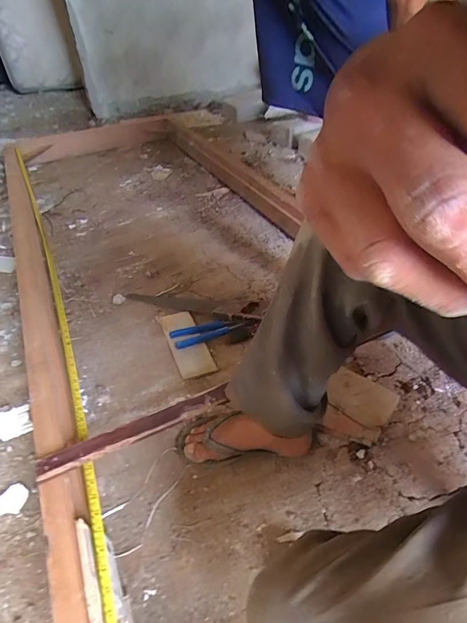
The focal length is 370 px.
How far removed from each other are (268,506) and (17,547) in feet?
1.378

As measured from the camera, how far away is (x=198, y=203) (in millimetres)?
1533

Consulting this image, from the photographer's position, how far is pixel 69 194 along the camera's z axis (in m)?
1.564

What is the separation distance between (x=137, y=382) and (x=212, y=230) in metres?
0.703

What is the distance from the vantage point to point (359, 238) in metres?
0.127

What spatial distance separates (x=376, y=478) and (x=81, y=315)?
813 millimetres

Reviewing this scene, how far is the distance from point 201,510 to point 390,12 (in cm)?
86.1

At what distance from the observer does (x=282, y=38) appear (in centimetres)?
64.3

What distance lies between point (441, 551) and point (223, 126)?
2.397 meters

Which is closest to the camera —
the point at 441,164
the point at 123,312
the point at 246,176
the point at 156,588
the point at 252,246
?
the point at 441,164

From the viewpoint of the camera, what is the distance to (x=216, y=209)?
1494mm

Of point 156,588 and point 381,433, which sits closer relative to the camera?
point 156,588

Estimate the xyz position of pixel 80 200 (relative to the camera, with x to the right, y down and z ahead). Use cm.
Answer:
(-61.8, -44.7, 151.6)

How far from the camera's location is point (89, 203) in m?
1.494

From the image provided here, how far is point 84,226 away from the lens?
138.2 centimetres

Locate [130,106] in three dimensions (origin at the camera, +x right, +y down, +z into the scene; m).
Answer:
(-0.663, -1.317, 2.411)

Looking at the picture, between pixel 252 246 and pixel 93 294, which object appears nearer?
pixel 93 294

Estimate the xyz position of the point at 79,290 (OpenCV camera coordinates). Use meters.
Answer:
(-0.457, -0.062, 1.110)

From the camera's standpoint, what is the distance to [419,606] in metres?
0.306

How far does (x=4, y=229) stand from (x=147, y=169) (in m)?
0.728

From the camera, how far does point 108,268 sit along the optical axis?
1.186m

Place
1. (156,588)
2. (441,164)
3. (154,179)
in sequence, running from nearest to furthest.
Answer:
(441,164), (156,588), (154,179)

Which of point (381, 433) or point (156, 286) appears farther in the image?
point (156, 286)
